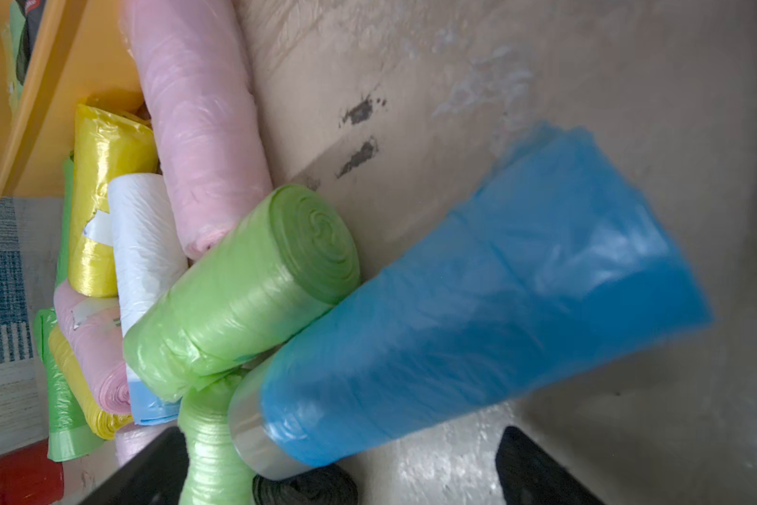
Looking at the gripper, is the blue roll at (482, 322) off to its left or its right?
Right.
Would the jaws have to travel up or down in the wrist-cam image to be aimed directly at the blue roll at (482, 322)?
Up.
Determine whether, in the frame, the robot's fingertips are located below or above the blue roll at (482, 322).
Below.
